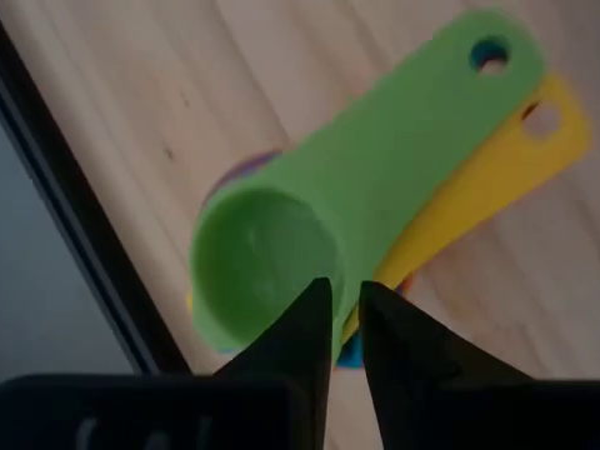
Report the point-to-point distance between the green cup @ (289, 255) and the surface at (553, 145). No need to be exact. Write numbers in words. Three inches.
Estimate the camera's range to the green cup @ (289, 255). No need to be exact. Write numbers in words. Six inches.
I need to know which is nearer the camera, the surface at (285, 183) or the surface at (343, 28). The surface at (285, 183).
Let me know how far beyond the surface at (503, 266) the surface at (105, 68) sits along the viewing direction. No need to be exact. Write numbers in words. Three inches.
